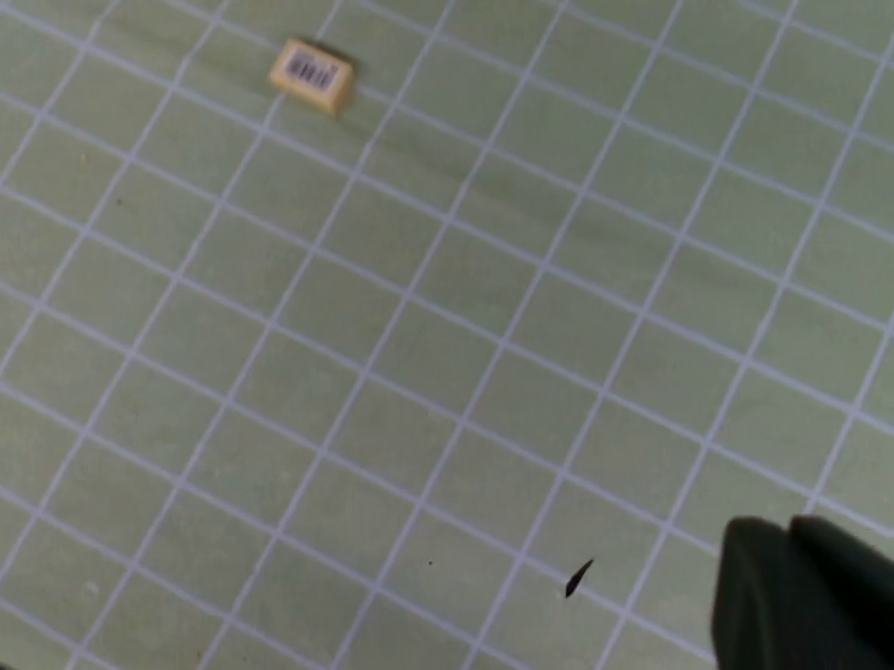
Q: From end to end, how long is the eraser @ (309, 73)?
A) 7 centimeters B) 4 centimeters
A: B)
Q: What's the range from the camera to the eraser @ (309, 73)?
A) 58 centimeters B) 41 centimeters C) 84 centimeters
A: B)
